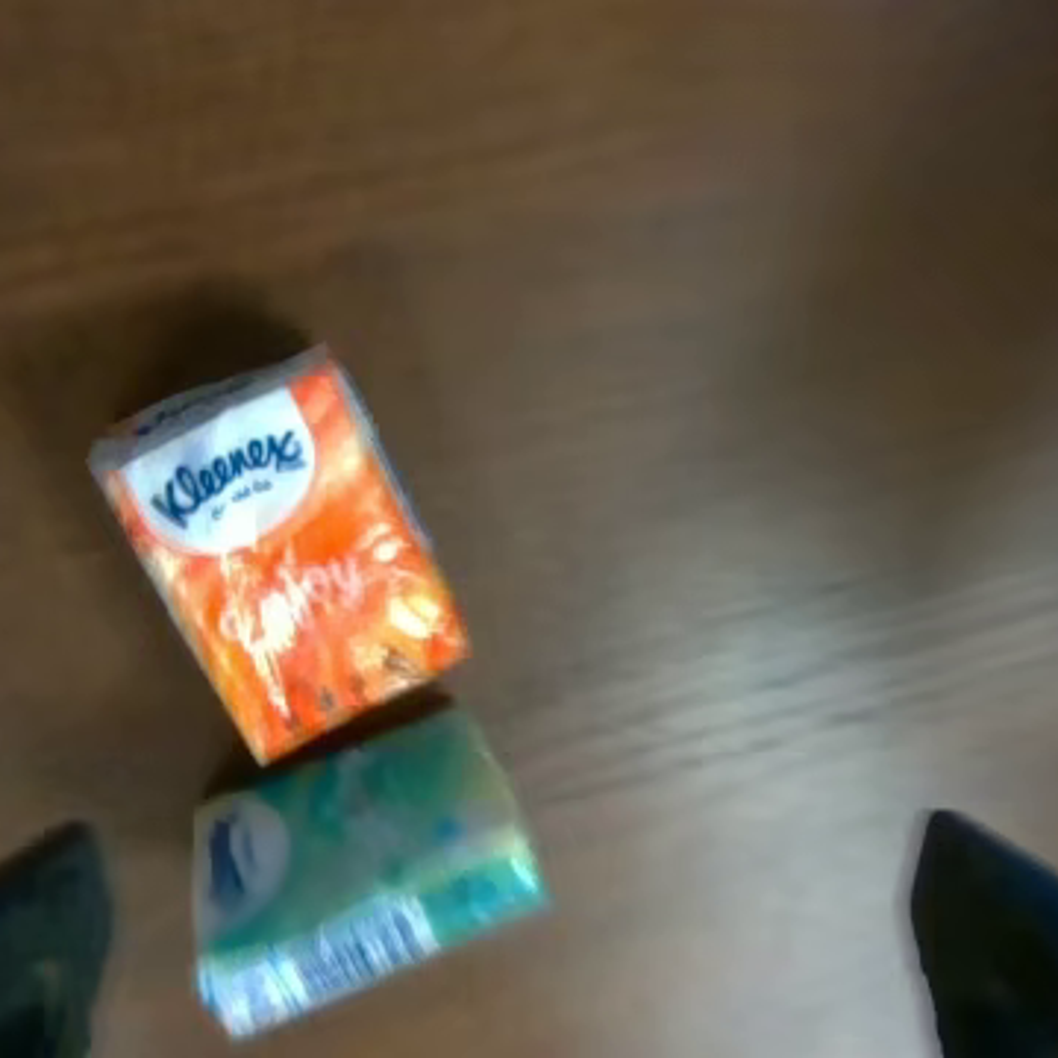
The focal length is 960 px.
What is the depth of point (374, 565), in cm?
20.2
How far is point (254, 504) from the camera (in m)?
0.189
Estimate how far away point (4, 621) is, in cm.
21.0
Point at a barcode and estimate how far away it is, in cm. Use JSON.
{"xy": [315, 968], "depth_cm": 19.9}
